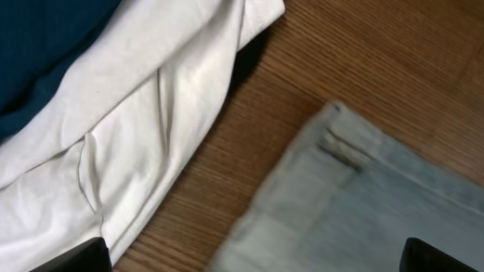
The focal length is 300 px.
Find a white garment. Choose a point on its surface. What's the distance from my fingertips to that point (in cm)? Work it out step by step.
Where the fingertips would meet: pixel (254, 253), depth: about 9.5 cm
White garment: pixel (72, 183), depth: about 14.7 cm
Forward = object depth - fingertip depth = 14.7 - 9.5 = 5.2 cm
Right of the fingertips: about -9.0 cm
Down from the fingertips: about -1.6 cm
Straight-line distance = sqrt(forward^2 + right^2 + down^2) = sqrt(5.2^2 + (-9.0)^2 + (-1.6)^2) = 10.5 cm
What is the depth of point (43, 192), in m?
0.147
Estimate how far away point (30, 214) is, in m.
0.149
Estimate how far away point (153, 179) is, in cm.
16.0
